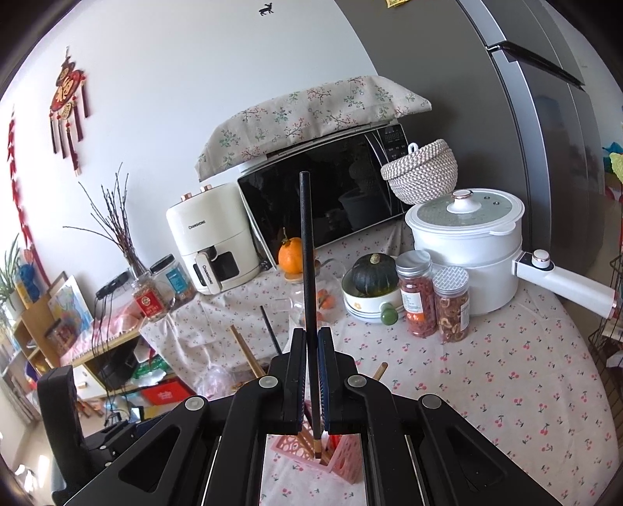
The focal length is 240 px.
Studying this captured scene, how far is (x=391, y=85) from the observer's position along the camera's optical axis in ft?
1.43

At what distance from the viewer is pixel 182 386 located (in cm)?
82.4

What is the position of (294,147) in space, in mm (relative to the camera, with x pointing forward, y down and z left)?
(506, -297, 44)

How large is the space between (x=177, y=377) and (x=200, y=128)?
0.97 meters

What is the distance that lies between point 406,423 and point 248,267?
0.65m

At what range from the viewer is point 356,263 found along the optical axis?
0.49 m

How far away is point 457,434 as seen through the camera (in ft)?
0.16

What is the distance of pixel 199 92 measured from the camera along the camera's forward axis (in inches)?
24.91

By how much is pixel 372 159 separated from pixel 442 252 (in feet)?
1.09

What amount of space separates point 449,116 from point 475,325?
578 mm

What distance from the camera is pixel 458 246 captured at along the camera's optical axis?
30.8 cm

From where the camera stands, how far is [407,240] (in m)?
0.67

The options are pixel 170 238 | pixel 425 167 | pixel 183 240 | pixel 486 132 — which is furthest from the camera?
pixel 170 238

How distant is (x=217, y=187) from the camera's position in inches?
23.14

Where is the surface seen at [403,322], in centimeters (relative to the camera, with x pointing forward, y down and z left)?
(43.9, 9.4, -17.5)

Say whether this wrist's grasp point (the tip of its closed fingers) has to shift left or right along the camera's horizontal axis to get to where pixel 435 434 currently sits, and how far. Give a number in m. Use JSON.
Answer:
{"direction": "right", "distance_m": 0.033}

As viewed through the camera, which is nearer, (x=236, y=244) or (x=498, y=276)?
(x=498, y=276)

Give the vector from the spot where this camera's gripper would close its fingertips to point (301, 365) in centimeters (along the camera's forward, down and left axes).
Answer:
(-3.8, 0.0, 0.6)

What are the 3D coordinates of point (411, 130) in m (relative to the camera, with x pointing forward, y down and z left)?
(0.709, -0.525, -0.356)

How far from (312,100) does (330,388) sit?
1.869 ft

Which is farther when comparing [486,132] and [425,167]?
[486,132]

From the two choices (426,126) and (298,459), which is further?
(426,126)

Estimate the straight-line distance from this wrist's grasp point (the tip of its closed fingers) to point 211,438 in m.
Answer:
0.08

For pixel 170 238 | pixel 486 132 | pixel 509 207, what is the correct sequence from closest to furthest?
pixel 509 207 → pixel 486 132 → pixel 170 238

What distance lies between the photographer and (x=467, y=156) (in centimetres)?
52.6

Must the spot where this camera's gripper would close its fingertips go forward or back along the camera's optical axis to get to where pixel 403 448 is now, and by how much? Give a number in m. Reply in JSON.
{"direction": "back", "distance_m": 0.084}

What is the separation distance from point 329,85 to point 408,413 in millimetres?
615
